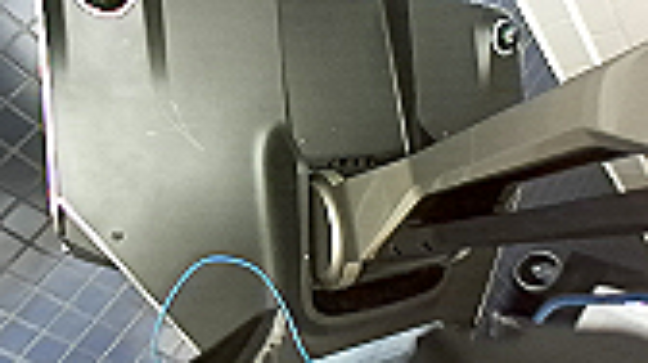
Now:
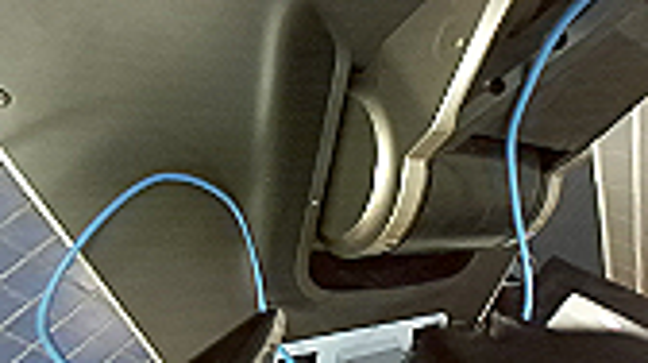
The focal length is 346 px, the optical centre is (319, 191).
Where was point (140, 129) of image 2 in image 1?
[190, 233]
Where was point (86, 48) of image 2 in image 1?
[155, 196]
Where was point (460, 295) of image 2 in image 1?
[449, 302]
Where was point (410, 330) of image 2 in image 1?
[414, 338]
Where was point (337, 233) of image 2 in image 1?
[323, 275]
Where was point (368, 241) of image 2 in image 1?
[339, 275]
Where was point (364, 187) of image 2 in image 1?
[329, 242]
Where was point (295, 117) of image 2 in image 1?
[281, 205]
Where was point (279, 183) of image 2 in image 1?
[281, 247]
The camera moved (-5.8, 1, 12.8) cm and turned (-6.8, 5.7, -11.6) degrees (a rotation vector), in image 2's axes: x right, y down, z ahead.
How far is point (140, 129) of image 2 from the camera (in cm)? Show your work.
Same point in image 1: (190, 233)
Lens distortion: small
Corrected for the turn = (190, 233) rotated by (6.8, -5.7, 11.6) degrees = (148, 162)
Parallax in y = 162 - 129 = 33 px
Pixels from centre = 162 - 191 = -29 px
Depth = (focal length · move down - pixels from centre · move ahead) / parallax = (346 · 1 - (-29) · 12.8) / 33 = (346 - (-371.2)) / 33 = 717.2 / 33 = 21.7 cm
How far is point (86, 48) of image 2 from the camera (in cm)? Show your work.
Same point in image 1: (155, 196)
Lens distortion: small
Corrected for the turn = (155, 196) rotated by (6.8, -5.7, 11.6) degrees = (115, 115)
Parallax in y = 115 - 48 = 67 px
Pixels from centre = 115 - 191 = -76 px
Depth = (focal length · move down - pixels from centre · move ahead) / parallax = (346 · 1 - (-76) · 12.8) / 67 = (346 - (-972.8)) / 67 = 1318.8 / 67 = 19.7 cm
